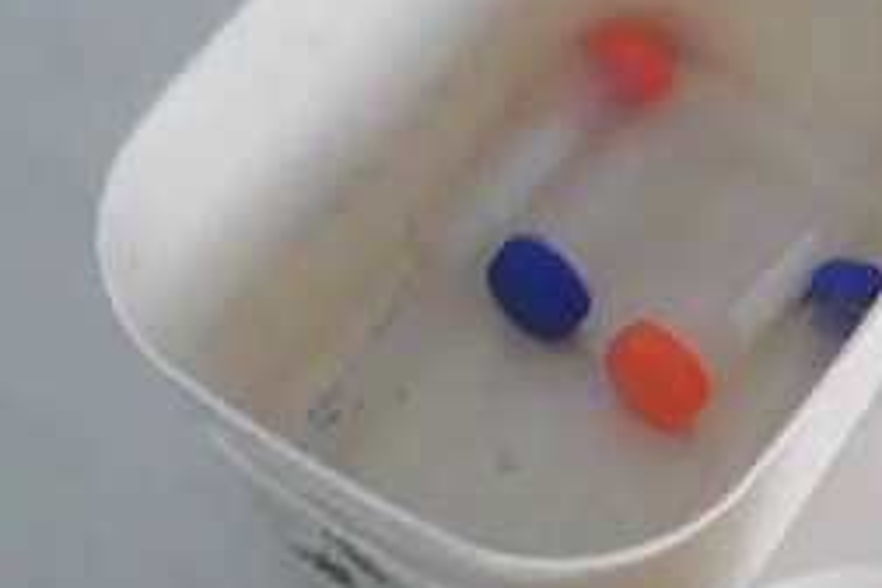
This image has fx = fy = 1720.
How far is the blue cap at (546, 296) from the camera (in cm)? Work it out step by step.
True span ≈ 3.6 cm
Edge pixels: (499, 249), (578, 328)
Span in pixels = √((578 - 499)² + (328 - 249)²) = 112 px
Depth = focal length × true span / span in pixels = 1720 × 3.6 / 112 = 55.3 cm
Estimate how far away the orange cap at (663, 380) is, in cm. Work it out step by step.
True span ≈ 3.6 cm
Edge pixels: (617, 334), (699, 415)
Span in pixels = √((699 - 617)² + (415 - 334)²) = 115 px
Depth = focal length × true span / span in pixels = 1720 × 3.6 / 115 = 53.8 cm
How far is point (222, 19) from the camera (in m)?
0.63
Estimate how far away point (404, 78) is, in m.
0.52
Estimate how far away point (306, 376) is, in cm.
54.8
